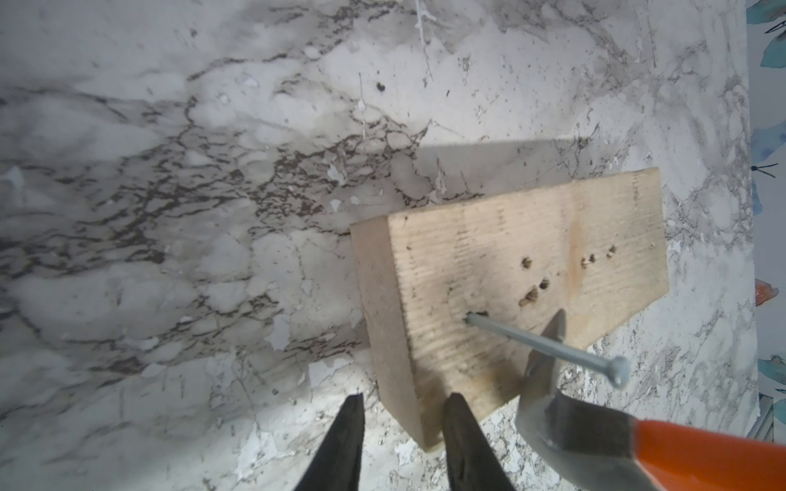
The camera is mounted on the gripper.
1. lateral/vertical alignment correction for the wooden block
Reply in plain English.
5 centimeters to the right and 4 centimeters up should do it.
2. Would the gripper still be short of the wooden block after advancing 1.5 centimeters in the direction it points? Reply YES or NO.
YES
